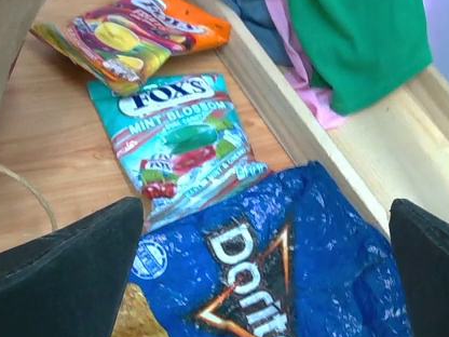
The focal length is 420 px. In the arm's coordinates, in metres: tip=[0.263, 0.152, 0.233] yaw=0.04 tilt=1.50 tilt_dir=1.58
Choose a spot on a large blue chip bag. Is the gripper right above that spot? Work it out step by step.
Large blue chip bag: pixel (269, 290)
Going straight down, the gripper lands at: (189, 334)
Error right in the image ≈ 0.054 m
Error up in the image ≈ 0.035 m
Image right, in the arm's axes = (cos(yaw), sin(yaw)) = (cos(0.04), sin(0.04)) = (0.999, 0.040)
Image up, in the arm's axes = (-sin(yaw), cos(yaw)) = (-0.040, 0.999)
Move = error right × image right + error up × image up = 0.054 × (0.999, 0.040) + 0.035 × (-0.040, 0.999) = (0.053, 0.037) m
New position = tip + move = (0.263, 0.152) + (0.053, 0.037) = (0.316, 0.189) m
Length of the move = √(0.053² + 0.037²) = 0.065 m
Lined up (within 0.02 m)? 0.065 ≥ 0.02, so no
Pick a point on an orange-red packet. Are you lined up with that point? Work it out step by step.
Orange-red packet: pixel (123, 40)
Going straight down, the gripper lands at: (189, 334)
Error right in the image ≈ -0.101 m
Error up in the image ≈ 0.262 m
Image right, in the arm's axes = (cos(yaw), sin(yaw)) = (cos(0.04), sin(0.04)) = (0.999, 0.040)
Image up, in the arm's axes = (-sin(yaw), cos(yaw)) = (-0.040, 0.999)
Move = error right × image right + error up × image up = -0.101 × (0.999, 0.040) + 0.262 × (-0.040, 0.999) = (-0.111, 0.258) m
New position = tip + move = (0.263, 0.152) + (-0.111, 0.258) = (0.152, 0.410) m
Length of the move = √((-0.111)² + 0.258²) = 0.281 m
Lined up (within 0.02 m)? 0.281 ≥ 0.02, so no
